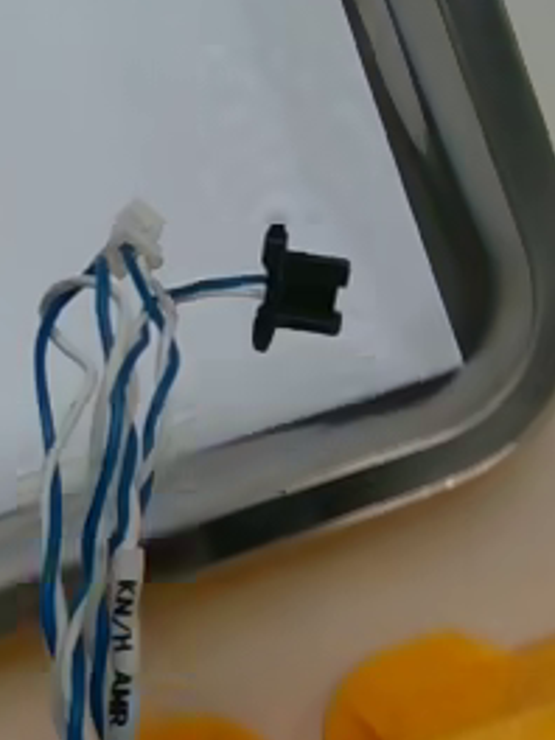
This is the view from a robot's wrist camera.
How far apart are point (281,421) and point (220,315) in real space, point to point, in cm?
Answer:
~2.7 cm
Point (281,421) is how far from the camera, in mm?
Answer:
245 mm.
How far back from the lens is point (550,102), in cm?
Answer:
The depth is 24.9 cm.
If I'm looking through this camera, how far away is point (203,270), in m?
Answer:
The depth is 0.244 m.
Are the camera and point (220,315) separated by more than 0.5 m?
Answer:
no
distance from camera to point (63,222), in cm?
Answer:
Roughly 24.1 cm from the viewpoint.
